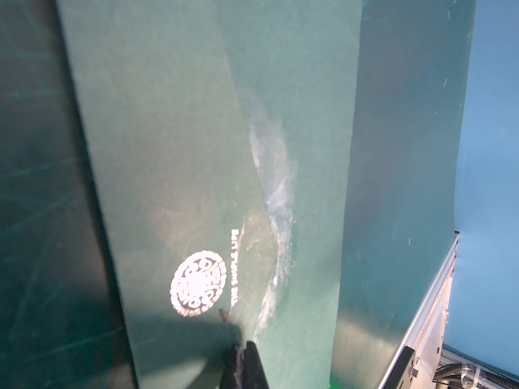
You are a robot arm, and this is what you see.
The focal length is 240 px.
> How far should I advance the hand so its fingertips are level with the dark green envelope? No need to be exact.
About 1 centimeter, forward only.
> To line the hand up with the dark green envelope, how far left or right, and how far up or down? No need to be exact.
I'd say 1 centimeter to the left and 9 centimeters up.
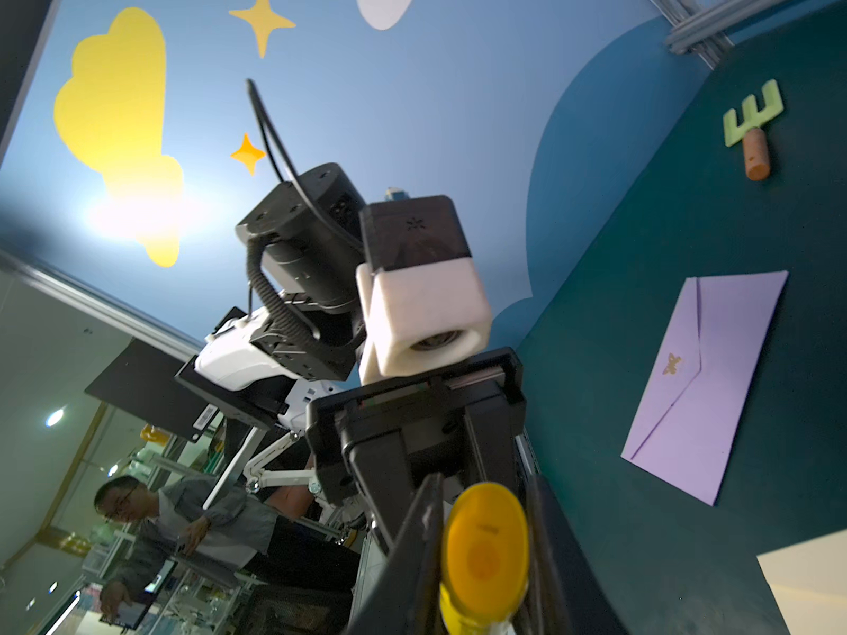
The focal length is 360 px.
> How far should I advance the hand so its fingertips are level with the purple envelope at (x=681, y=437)? No need to be exact.
About 20 centimeters, forward only.
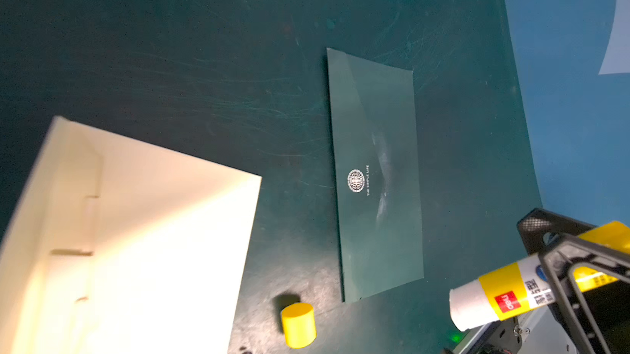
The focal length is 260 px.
> How far should I advance the hand so its fingertips are level with the glue stick? No need to be exact.
About 5 centimeters, forward only.
